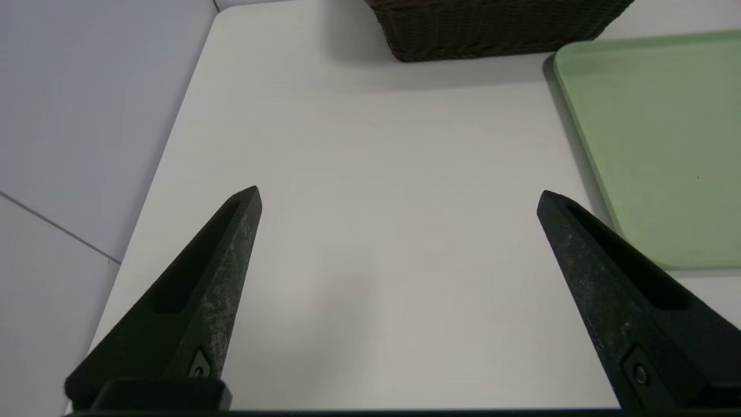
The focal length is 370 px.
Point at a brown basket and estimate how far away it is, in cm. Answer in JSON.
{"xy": [436, 29], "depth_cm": 38.4}
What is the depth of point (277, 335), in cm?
28.5
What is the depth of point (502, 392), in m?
0.249
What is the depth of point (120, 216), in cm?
34.4
